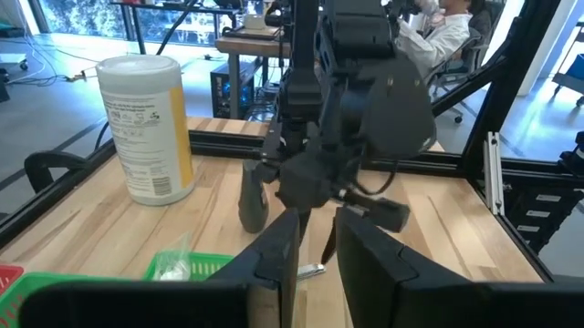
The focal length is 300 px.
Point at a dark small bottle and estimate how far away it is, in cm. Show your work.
Position in the image: (252, 197)
Endpoints: (240, 196), (265, 196)
Span in the image = 265 - 240 = 25 px
Actual span ≈ 3.5 cm
Distance = focal length · actual span / span in the image = 300 · 3.5 / 25 = 42.0 cm
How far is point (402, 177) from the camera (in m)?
0.598
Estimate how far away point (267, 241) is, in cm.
7.6
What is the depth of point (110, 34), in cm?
428.7
